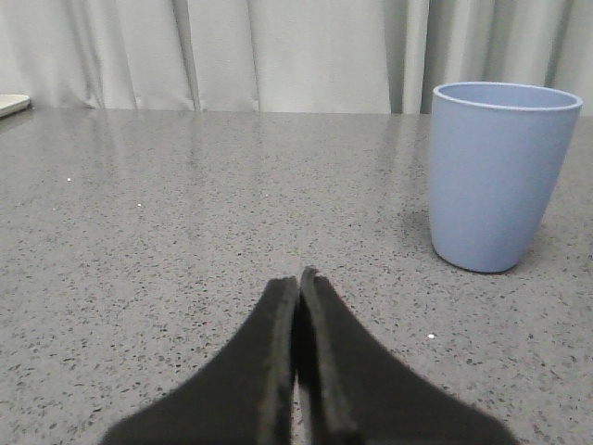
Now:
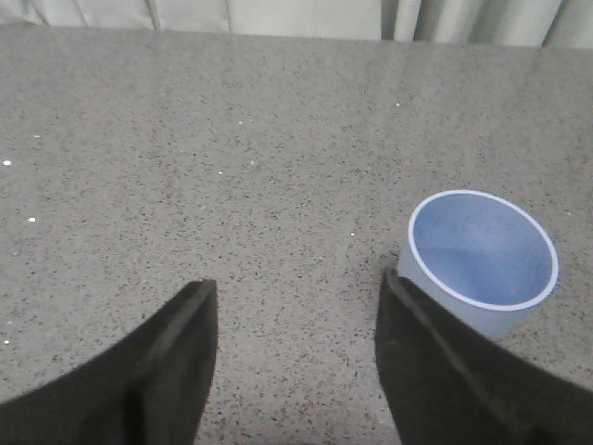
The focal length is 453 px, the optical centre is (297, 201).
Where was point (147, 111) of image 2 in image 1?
[184, 144]
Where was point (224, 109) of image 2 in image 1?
[253, 143]
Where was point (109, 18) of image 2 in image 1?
[157, 101]
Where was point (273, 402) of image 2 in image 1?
hidden
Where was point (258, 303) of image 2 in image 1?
[286, 238]
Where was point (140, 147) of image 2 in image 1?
[175, 159]
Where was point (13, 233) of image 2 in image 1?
[48, 199]
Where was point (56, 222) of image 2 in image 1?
[91, 194]
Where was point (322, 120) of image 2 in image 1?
[343, 148]
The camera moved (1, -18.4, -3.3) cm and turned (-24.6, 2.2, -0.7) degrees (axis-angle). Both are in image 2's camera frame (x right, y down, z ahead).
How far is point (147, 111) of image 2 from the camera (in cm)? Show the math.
Same point in image 1: (184, 144)
Lens distortion: small
With the camera's turn undone = (184, 144) rotated by (24.6, -2.2, 0.7) degrees = (146, -84)
Parallax in y = -84 − 111 = -195 px
Pixels from centre = -84 − 201 = -285 px
Depth = (focal length × move down − pixels from centre × move ahead) / parallax = (453 × (-18.4) − (-285) × (-3.3)) / (-195) = (-8335.2 − 940.5) / (-195) = -9275.7 / (-195) = 47.6 cm
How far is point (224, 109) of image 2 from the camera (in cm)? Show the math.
Same point in image 1: (253, 143)
Lens distortion: small
With the camera's turn undone = (253, 143) rotated by (24.6, -2.2, 0.7) degrees = (228, -83)
Parallax in y = -83 − 109 = -192 px
Pixels from centre = -83 − 201 = -284 px
Depth = (focal length × move down − pixels from centre × move ahead) / parallax = (453 × (-18.4) − (-284) × (-3.3)) / (-192) = (-8335.2 − 937.2) / (-192) = -9272.4 / (-192) = 48.3 cm
